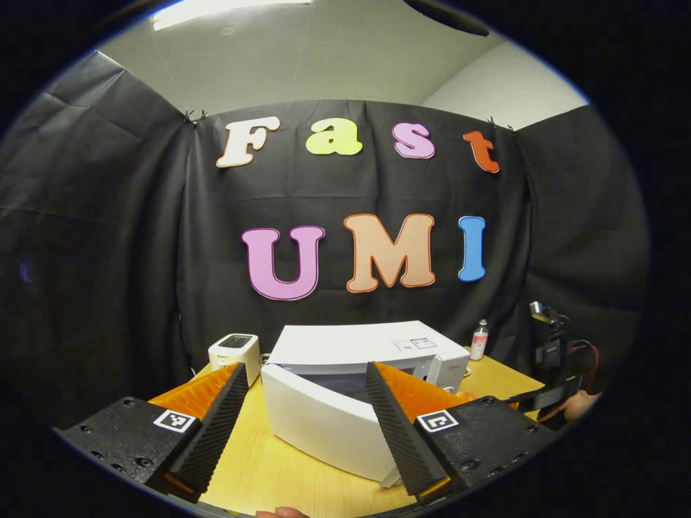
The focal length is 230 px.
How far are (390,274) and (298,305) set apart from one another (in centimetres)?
34.8

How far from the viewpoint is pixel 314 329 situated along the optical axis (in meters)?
0.566

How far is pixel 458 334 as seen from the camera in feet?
2.761

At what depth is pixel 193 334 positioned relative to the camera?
2.343 ft

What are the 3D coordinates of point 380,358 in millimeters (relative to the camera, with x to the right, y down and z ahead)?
(73, 212, 396)

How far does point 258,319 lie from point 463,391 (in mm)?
762

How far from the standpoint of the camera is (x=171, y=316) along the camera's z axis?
66.8cm

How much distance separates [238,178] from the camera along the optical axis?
779 millimetres

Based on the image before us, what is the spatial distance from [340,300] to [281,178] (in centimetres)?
55.7

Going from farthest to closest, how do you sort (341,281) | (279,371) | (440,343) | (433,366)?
(341,281)
(440,343)
(433,366)
(279,371)

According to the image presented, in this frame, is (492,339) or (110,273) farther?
(492,339)

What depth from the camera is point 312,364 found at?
364 millimetres

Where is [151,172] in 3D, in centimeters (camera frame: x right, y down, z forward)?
(-70.7, -38.7, 57.5)

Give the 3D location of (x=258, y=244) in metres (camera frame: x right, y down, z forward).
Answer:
(-0.308, -0.061, 0.772)

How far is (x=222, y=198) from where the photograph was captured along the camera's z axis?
76.8 cm

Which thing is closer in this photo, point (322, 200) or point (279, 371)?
point (279, 371)

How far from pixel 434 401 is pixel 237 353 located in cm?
59.3

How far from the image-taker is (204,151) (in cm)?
76.9

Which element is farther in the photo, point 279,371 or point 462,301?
point 462,301

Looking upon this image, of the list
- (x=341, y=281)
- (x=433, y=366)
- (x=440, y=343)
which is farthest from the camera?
(x=341, y=281)

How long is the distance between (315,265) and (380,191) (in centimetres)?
40.3

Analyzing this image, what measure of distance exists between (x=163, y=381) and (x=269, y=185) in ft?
3.171

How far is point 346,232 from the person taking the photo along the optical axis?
2.652 feet
